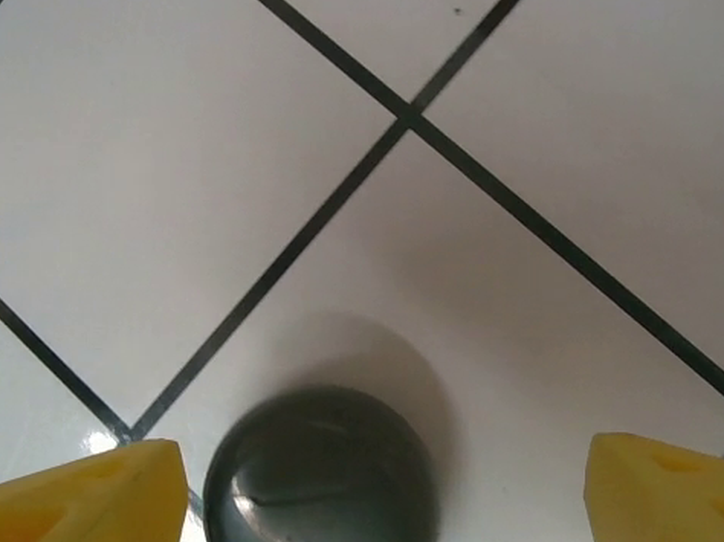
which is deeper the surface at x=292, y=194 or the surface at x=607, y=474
The surface at x=292, y=194 is deeper.
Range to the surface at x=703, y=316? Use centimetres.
I'd estimate 12.6 centimetres.
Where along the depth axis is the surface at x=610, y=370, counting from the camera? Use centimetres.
Its depth is about 12.9 centimetres.
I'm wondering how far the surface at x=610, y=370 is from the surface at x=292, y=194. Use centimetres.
Estimated: 8.0 centimetres.
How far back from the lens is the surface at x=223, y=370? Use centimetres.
Looks like 14.1 centimetres.
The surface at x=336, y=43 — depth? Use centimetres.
Approximately 13.6 centimetres.
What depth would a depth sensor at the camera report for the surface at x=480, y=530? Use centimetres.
13.3 centimetres, roughly.
